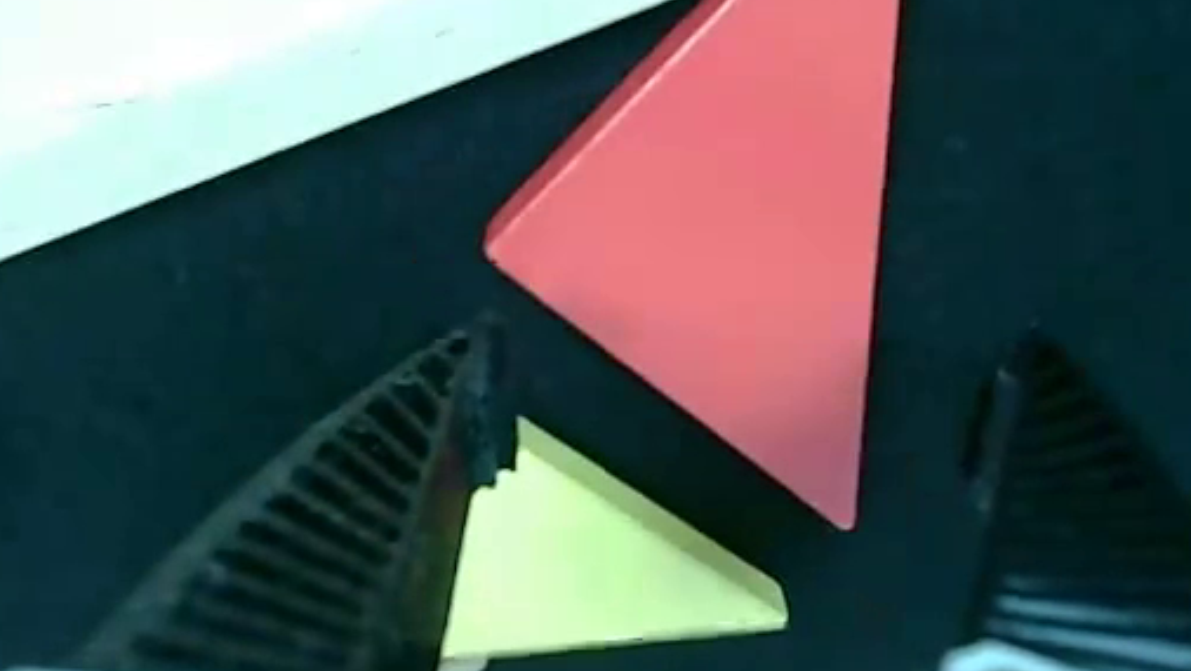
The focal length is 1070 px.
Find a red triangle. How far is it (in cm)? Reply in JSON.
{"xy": [747, 229], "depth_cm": 14.2}
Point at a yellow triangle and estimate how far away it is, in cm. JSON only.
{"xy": [594, 566], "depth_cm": 16.5}
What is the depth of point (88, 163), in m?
0.134
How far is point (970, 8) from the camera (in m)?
0.133
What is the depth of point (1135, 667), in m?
0.079
